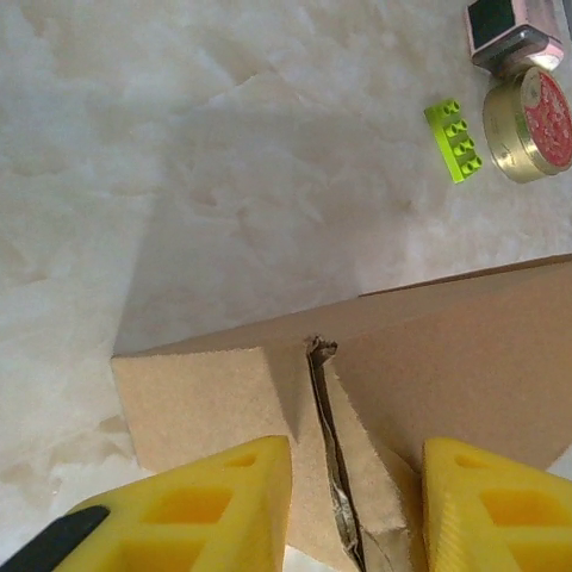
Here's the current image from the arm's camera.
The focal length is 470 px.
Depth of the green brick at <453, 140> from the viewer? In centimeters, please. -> 37.5 cm
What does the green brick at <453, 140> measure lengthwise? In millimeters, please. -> 62 mm
